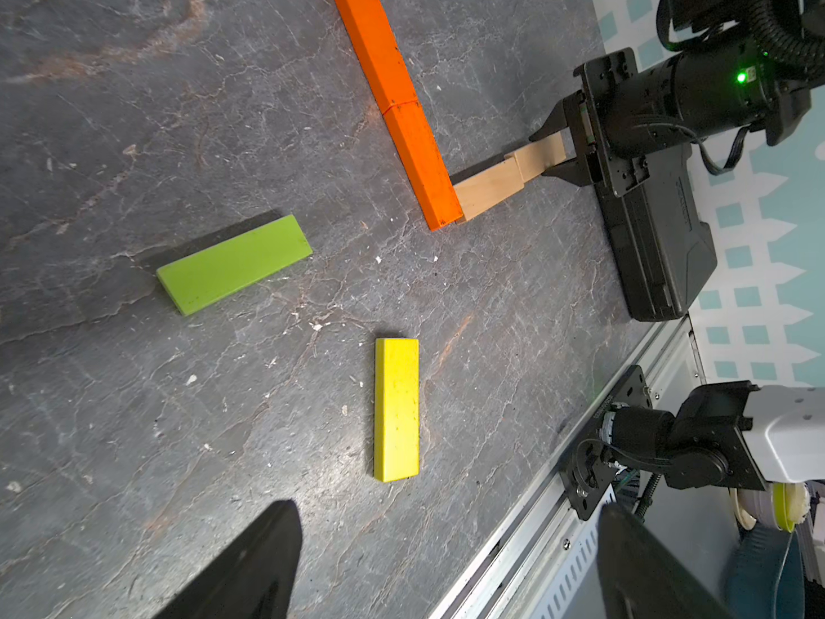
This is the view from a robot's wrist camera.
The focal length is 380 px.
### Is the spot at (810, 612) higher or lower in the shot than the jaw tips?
lower

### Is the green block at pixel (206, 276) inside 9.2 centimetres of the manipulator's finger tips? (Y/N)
N

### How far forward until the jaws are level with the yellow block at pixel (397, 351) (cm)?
15.8

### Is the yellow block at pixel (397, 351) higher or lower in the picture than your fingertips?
higher

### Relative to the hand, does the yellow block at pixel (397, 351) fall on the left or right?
left

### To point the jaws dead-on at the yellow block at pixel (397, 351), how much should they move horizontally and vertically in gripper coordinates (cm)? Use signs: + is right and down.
[-3.2, 5.3]

